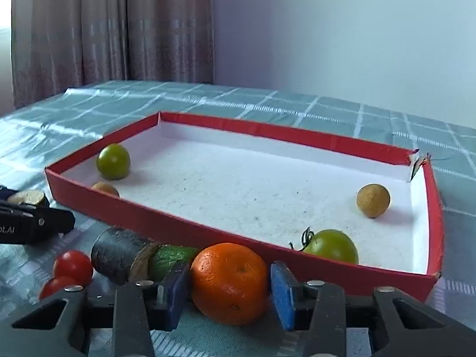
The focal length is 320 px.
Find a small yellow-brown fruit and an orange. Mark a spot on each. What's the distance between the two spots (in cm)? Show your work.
Small yellow-brown fruit: at (373, 199), depth ≈ 24.5 cm
Orange: at (229, 275), depth ≈ 13.0 cm
Gap in the image plane ≈ 12.1 cm
Depth gap = 24.5 - 13.0 = 11.5 cm
Distance = √(gap in the image plane² + depth gap²) = √(12.1² + 11.5²) = 16.7 cm
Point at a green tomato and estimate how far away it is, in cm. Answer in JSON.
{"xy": [114, 158], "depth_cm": 30.4}
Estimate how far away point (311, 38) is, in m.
1.093
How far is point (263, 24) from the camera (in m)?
1.192
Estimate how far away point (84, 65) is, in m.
0.970
